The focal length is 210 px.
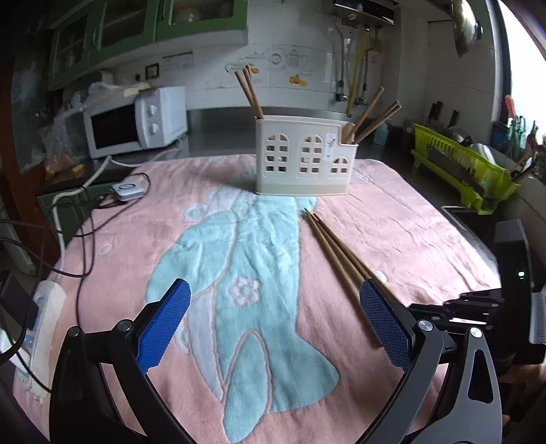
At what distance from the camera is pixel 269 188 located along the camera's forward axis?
398 millimetres

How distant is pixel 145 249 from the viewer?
26.0cm

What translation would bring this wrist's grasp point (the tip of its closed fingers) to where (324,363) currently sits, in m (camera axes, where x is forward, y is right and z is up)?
(0.027, 0.046, -0.096)

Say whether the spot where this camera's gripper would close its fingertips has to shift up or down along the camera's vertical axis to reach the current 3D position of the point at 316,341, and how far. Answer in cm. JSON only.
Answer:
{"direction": "down", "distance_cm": 8.2}

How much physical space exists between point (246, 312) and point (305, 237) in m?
0.144

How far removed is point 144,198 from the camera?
377mm

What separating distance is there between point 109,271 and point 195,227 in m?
0.151

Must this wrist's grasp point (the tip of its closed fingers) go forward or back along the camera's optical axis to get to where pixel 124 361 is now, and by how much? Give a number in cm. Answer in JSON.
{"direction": "back", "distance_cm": 8.7}

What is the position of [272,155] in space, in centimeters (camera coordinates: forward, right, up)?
(36.0, -0.5, 11.5)

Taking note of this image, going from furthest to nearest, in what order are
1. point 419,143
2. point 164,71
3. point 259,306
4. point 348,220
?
point 164,71 > point 419,143 > point 348,220 > point 259,306

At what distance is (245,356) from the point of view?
16.3 cm

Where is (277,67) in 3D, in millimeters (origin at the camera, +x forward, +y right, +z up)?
(879, 11, 792)

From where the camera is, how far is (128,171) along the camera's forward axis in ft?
1.747

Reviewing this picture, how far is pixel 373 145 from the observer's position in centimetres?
94.1

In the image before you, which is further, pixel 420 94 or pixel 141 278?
pixel 420 94

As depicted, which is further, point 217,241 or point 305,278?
point 217,241

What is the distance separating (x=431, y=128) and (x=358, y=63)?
526mm

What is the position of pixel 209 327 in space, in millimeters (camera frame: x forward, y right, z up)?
(184, -65, -107)

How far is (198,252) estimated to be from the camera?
0.267 m

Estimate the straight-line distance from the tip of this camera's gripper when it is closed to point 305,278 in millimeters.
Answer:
123

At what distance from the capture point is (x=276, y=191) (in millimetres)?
401

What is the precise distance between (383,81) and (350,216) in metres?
1.102

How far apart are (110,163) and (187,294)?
84.7cm

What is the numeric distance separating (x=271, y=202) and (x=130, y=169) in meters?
0.499

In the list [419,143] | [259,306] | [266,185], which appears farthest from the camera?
[419,143]

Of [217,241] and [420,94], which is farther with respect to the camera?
[420,94]

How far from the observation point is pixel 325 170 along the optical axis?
38.4cm
